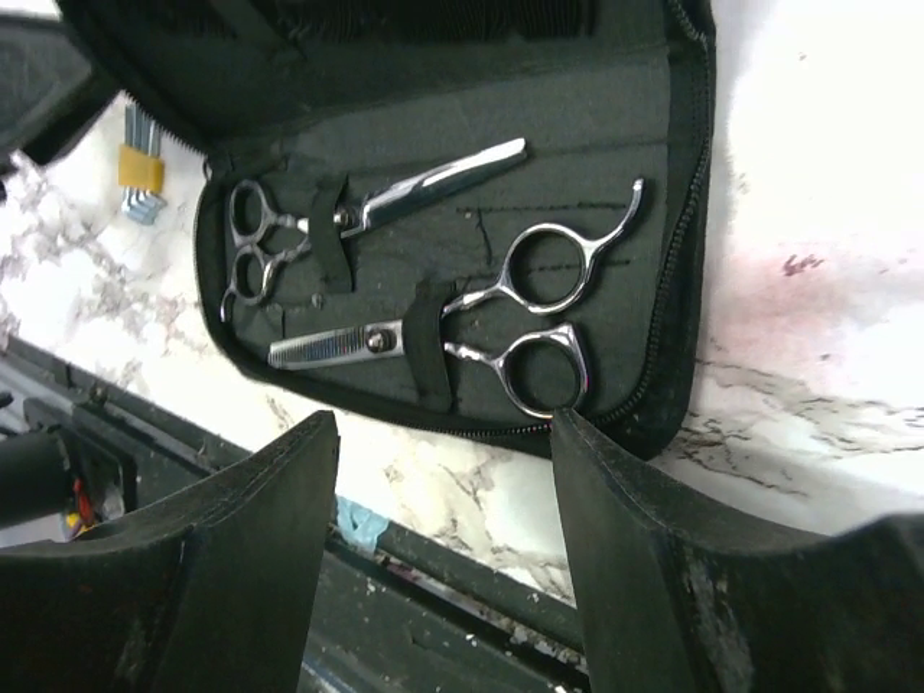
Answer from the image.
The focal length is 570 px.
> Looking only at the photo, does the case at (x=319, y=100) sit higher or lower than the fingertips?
The case at (x=319, y=100) is higher in the photo.
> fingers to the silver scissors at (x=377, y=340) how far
The fingertips are 61 millimeters from the silver scissors at (x=377, y=340).
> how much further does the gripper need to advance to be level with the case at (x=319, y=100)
The case is 115 millimeters ahead.
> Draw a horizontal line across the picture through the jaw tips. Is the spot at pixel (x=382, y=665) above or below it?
The spot at pixel (x=382, y=665) appears below the jaw tips in the picture.
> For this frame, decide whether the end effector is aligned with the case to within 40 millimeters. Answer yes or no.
No.
